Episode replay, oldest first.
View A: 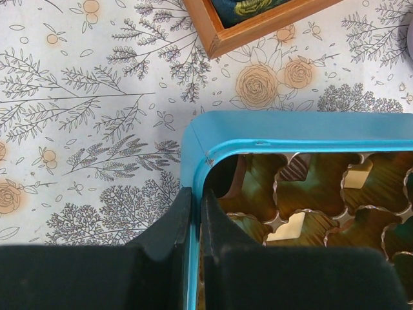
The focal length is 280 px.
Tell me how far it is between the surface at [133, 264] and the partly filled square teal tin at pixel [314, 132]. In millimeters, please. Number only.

132

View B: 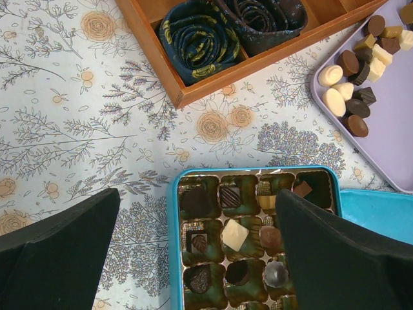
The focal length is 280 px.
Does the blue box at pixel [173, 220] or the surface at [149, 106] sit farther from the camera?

surface at [149, 106]

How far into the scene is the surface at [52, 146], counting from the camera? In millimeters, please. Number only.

292

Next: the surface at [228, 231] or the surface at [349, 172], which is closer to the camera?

surface at [228, 231]

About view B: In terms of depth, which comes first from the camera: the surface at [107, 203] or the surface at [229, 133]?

surface at [107, 203]

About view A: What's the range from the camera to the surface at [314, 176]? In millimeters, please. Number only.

187

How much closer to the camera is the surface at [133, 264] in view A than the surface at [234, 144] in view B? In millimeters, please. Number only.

312

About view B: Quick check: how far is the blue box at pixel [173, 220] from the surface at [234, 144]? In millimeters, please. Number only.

128

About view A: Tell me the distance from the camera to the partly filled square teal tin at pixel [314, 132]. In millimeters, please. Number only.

145

